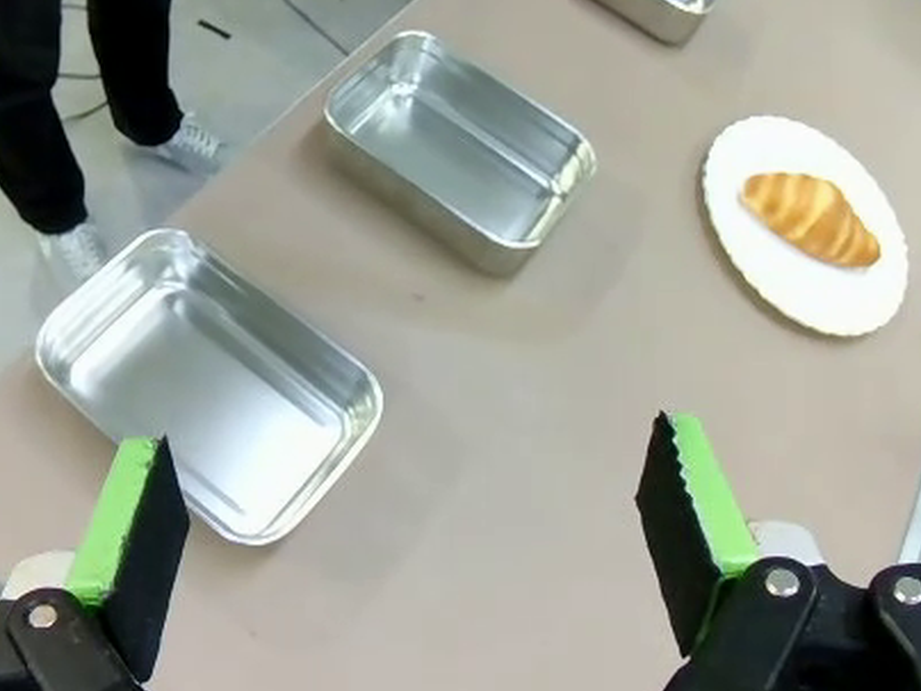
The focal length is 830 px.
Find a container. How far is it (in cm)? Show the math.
Location: (452, 147)
Edge pixels: (355, 73), (555, 220)
Apparent size = √((555 - 355)² + (220 - 73)²) = 248 px
Actual size ≈ 18.5 cm
Distance = focal length × actual size / apparent size = 830 × 18.5 / 248 = 61.9 cm
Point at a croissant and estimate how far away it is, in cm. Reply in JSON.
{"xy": [808, 210], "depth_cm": 62.1}
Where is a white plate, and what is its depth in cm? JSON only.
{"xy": [828, 297], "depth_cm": 61.2}
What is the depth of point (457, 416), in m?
0.529
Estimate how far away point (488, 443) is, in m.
0.523
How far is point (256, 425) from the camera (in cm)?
50.0
